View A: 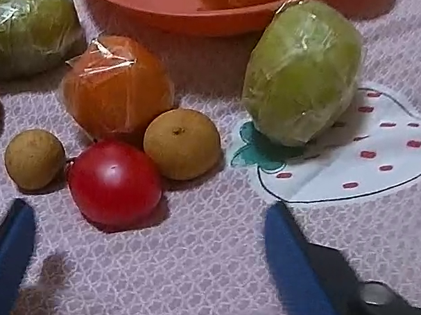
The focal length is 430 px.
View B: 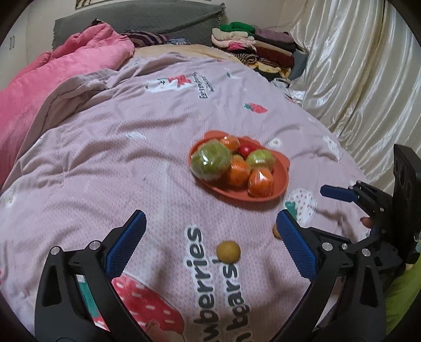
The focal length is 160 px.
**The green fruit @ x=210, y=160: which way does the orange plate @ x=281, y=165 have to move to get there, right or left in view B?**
Left

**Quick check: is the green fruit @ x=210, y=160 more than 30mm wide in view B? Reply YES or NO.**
YES

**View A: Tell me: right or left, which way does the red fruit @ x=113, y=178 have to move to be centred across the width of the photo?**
Right

